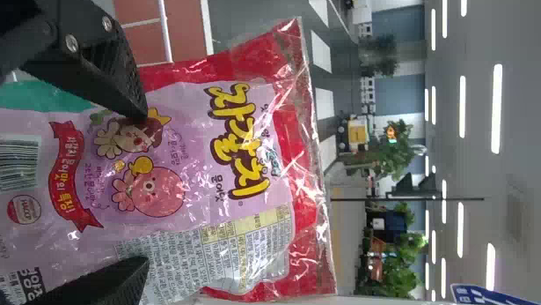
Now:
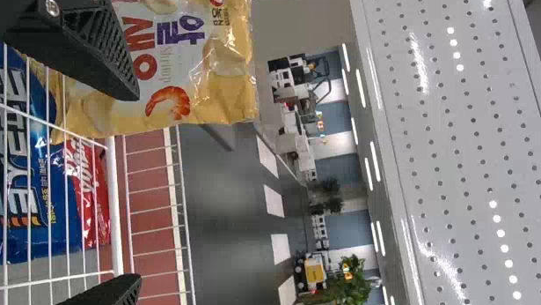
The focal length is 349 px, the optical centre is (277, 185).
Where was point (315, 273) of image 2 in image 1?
[358, 134]
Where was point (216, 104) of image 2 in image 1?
out of view
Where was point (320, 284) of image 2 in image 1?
[362, 145]
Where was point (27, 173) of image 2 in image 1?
out of view
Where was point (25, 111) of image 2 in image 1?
out of view
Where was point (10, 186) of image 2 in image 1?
out of view
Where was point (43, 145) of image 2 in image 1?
out of view
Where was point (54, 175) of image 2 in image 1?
out of view
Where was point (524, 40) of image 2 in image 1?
out of view
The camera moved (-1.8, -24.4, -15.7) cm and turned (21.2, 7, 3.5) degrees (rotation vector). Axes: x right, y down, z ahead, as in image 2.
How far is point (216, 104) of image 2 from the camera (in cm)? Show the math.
Same point in image 1: out of view, so can't triangulate
Estimated depth ≈ 37.7 cm
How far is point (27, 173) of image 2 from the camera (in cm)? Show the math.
Same point in image 1: out of view, so can't triangulate
Estimated depth ≈ 37.6 cm
